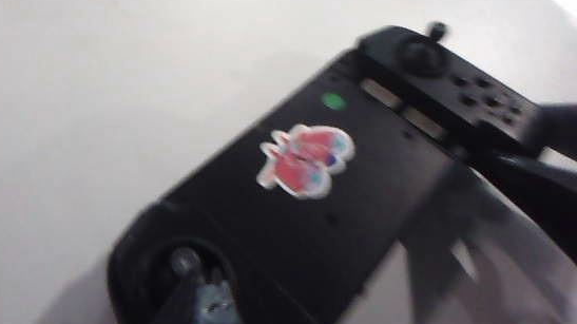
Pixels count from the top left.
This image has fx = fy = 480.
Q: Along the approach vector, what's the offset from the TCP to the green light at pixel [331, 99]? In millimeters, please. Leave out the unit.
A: 152
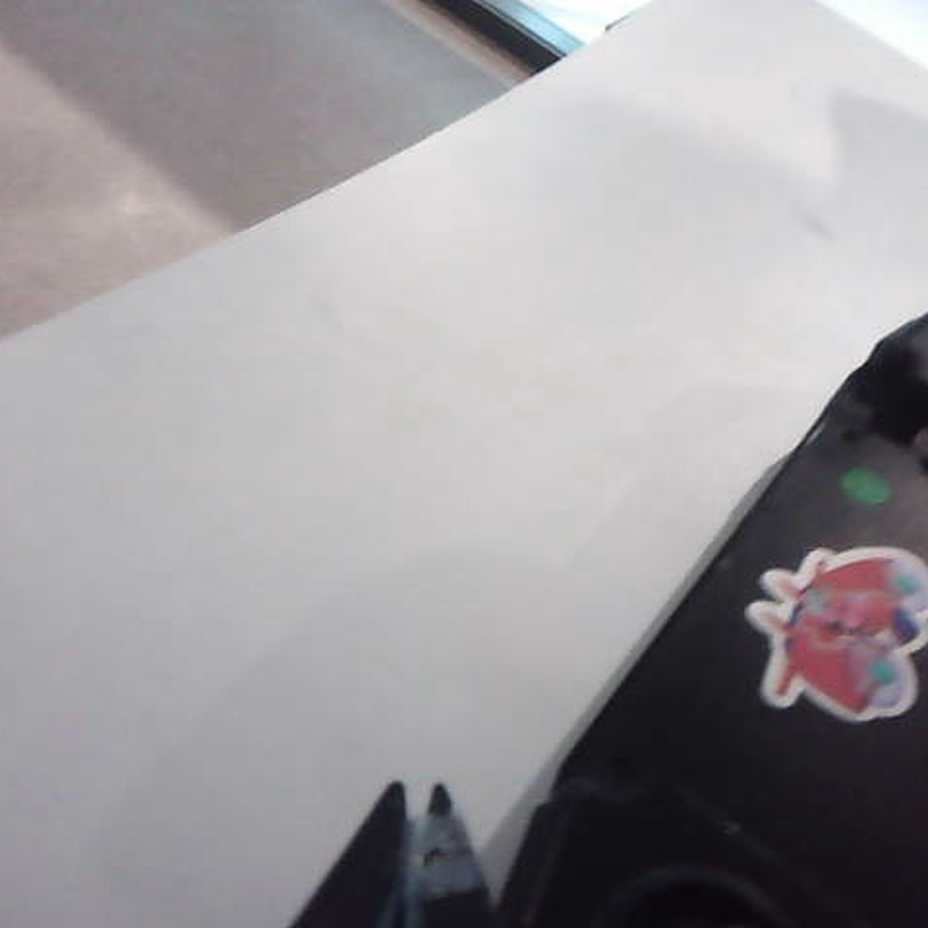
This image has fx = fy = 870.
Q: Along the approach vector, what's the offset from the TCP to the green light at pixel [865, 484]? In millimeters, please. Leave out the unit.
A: 114
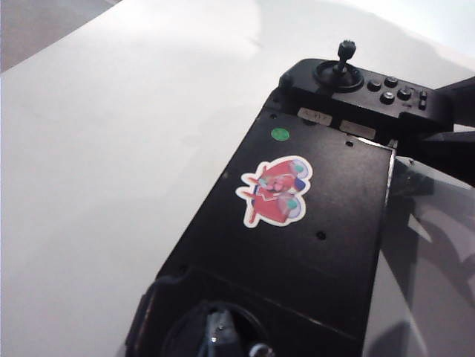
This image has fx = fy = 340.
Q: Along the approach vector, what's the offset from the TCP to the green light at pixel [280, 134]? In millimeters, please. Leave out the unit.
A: 113
